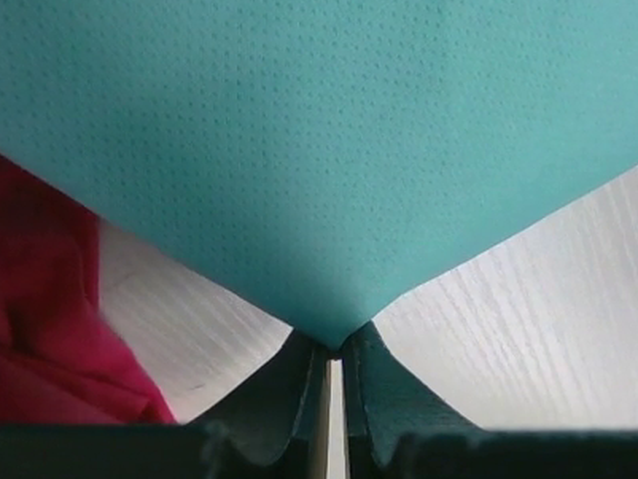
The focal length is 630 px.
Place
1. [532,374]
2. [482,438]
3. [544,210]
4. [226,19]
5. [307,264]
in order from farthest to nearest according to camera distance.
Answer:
[532,374] > [544,210] > [307,264] > [226,19] > [482,438]

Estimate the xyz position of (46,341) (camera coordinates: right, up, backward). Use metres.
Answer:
(-0.057, -0.021, -0.132)

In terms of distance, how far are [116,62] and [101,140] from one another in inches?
0.49

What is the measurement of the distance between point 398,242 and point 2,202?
2.89 inches

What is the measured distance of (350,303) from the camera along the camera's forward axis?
126 millimetres

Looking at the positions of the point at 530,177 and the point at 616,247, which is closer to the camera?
the point at 530,177

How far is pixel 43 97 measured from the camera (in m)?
0.094

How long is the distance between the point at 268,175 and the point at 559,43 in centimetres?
6.4

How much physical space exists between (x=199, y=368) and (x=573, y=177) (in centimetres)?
10.7

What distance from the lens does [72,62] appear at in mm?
93

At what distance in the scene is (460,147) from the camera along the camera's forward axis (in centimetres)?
12.2

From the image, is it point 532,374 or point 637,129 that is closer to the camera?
point 637,129

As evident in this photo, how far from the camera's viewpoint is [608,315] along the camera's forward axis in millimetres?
218

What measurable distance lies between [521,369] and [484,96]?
0.130 metres

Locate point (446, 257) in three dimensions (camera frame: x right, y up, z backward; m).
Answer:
(0.028, -0.004, -0.136)

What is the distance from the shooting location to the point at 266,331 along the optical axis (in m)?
0.171

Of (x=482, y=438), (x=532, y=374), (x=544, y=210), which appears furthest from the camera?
(x=532, y=374)

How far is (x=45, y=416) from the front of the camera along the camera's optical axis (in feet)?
0.404

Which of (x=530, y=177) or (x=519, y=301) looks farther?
(x=519, y=301)

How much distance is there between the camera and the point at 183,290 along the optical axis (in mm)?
154

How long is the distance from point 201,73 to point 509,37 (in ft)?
0.194

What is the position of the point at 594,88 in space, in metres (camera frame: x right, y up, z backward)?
(0.058, 0.032, -0.128)

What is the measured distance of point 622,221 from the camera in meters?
0.192
